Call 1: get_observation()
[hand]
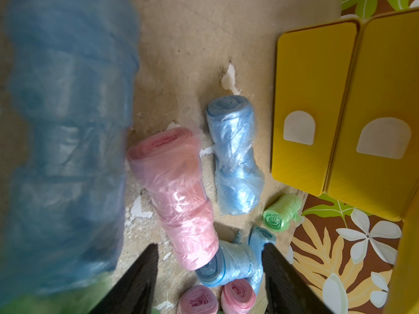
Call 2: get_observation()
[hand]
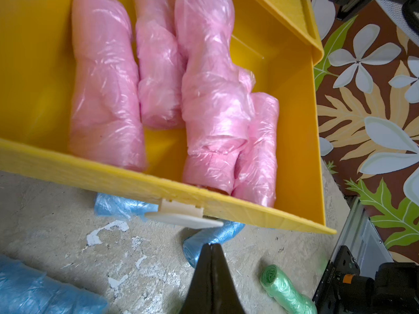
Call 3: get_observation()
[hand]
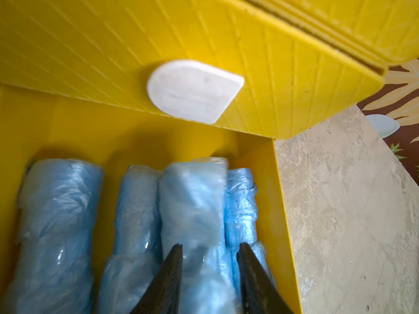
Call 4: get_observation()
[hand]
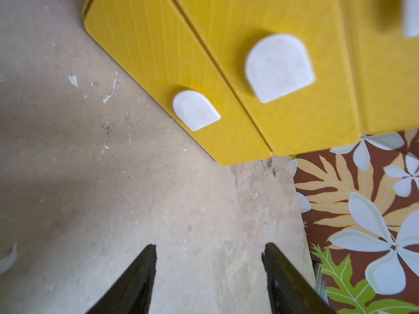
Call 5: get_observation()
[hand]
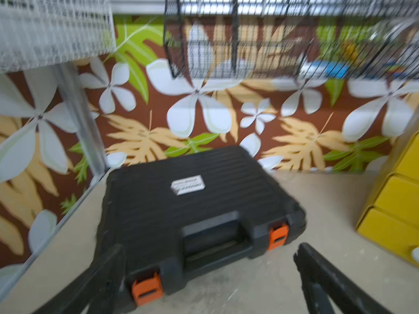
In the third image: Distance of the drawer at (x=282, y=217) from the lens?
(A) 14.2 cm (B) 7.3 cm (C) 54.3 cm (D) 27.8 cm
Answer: (A) 14.2 cm
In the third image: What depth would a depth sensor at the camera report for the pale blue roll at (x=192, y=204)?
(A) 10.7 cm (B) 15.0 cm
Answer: (A) 10.7 cm
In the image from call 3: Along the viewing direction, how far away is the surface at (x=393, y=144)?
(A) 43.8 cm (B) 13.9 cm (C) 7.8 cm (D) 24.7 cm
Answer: (A) 43.8 cm
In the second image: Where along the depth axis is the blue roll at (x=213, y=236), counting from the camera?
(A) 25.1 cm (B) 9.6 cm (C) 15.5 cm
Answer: (A) 25.1 cm
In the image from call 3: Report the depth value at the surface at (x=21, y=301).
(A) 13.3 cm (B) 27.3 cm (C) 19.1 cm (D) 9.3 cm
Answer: (D) 9.3 cm
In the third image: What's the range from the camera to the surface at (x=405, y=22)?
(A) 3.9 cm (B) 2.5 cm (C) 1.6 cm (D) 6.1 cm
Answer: (D) 6.1 cm
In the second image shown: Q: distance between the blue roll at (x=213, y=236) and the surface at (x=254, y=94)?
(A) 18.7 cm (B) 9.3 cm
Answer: (A) 18.7 cm
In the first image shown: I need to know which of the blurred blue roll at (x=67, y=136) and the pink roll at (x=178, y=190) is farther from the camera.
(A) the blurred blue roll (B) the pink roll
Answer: (B) the pink roll
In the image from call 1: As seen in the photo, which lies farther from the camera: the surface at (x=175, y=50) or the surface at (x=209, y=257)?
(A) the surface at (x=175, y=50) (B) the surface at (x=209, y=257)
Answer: (B) the surface at (x=209, y=257)
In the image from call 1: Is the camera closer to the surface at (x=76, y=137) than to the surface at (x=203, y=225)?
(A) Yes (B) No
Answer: (A) Yes
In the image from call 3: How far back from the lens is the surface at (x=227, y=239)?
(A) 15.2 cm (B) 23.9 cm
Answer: (A) 15.2 cm
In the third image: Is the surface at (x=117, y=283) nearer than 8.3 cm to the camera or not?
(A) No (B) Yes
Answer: (A) No
